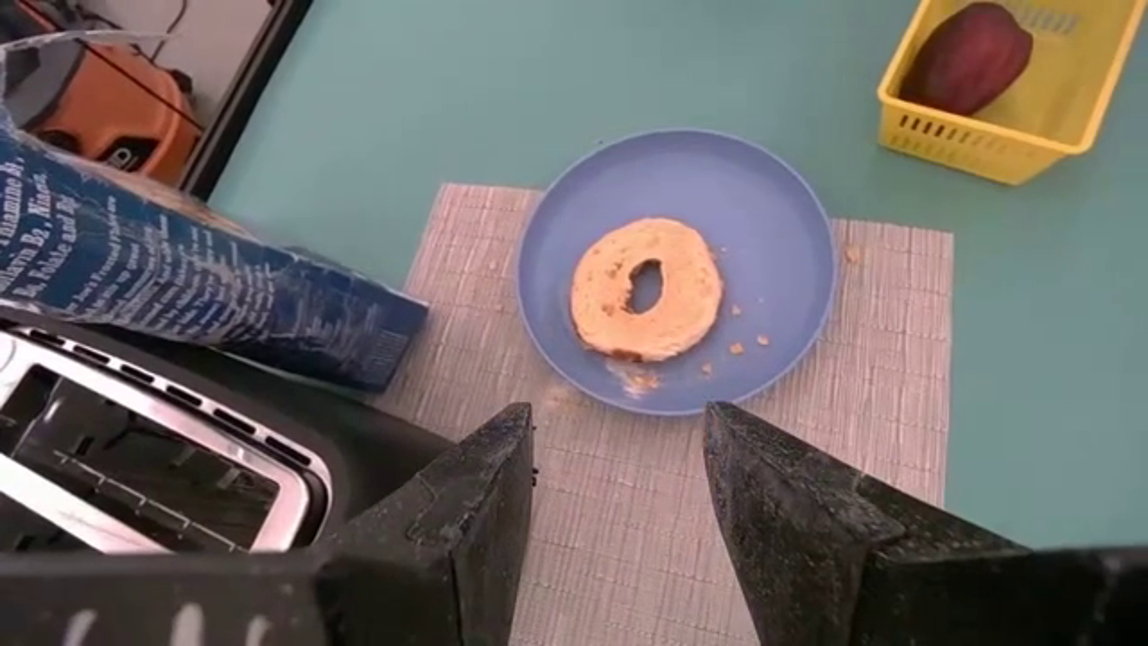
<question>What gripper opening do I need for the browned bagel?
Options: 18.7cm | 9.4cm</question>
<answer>9.4cm</answer>
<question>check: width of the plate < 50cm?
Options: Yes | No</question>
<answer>Yes</answer>
